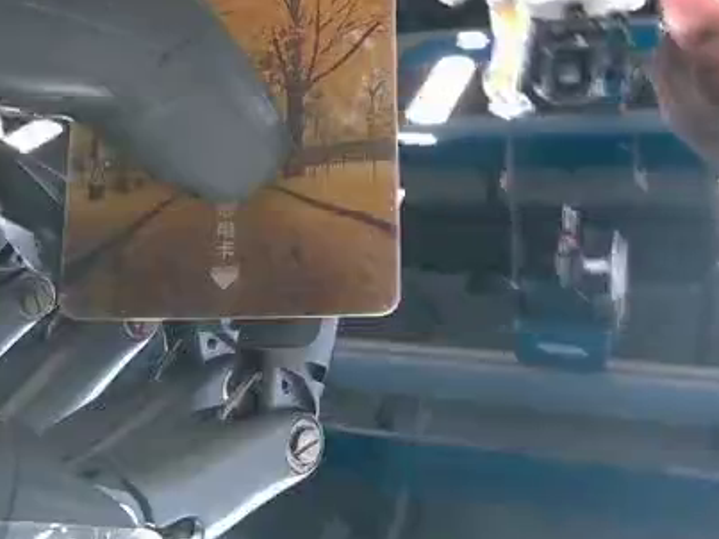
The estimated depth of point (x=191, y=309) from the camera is 0.119 m.
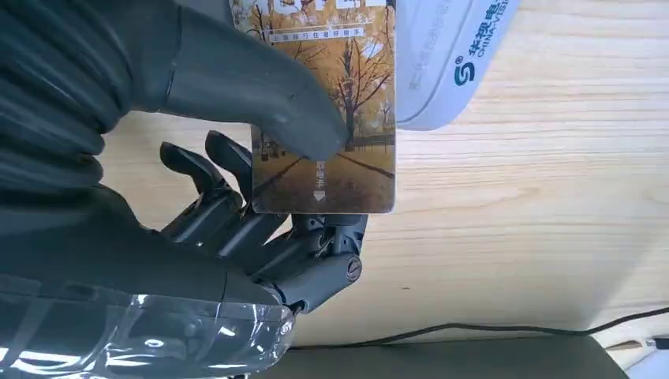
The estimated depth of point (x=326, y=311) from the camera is 0.355 m.
